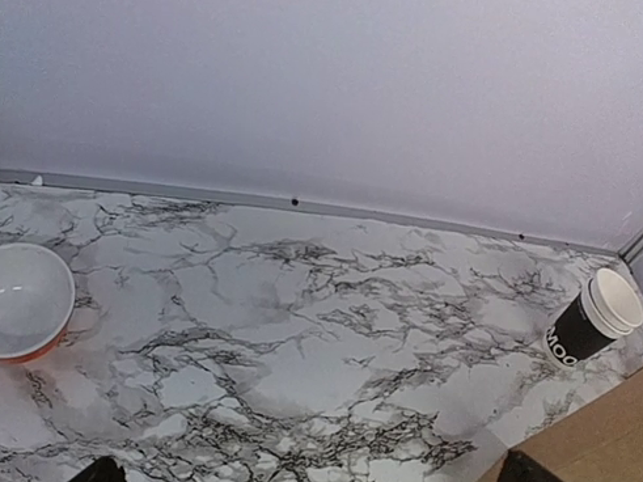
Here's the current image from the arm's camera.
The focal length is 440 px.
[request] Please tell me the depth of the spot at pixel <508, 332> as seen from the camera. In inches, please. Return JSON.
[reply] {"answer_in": 21.1}
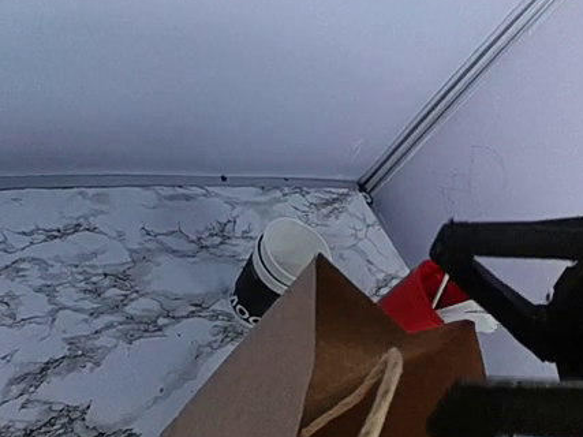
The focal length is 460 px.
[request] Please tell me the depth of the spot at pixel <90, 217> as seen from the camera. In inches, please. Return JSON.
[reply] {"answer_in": 21.4}
